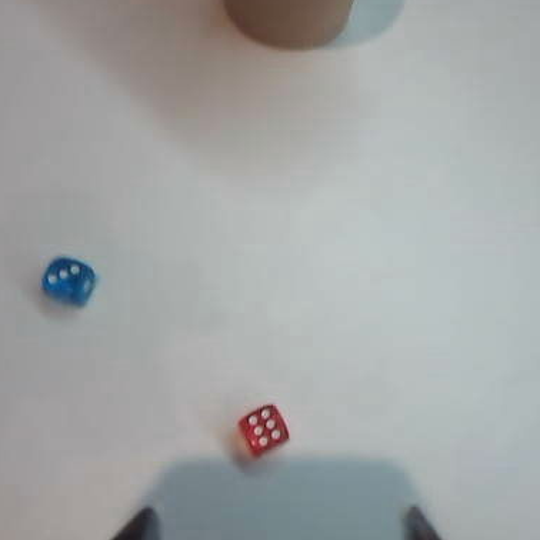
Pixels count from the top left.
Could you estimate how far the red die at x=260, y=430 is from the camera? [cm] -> I'd say 19 centimetres.
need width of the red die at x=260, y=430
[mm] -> Somewhere near 12 millimetres.
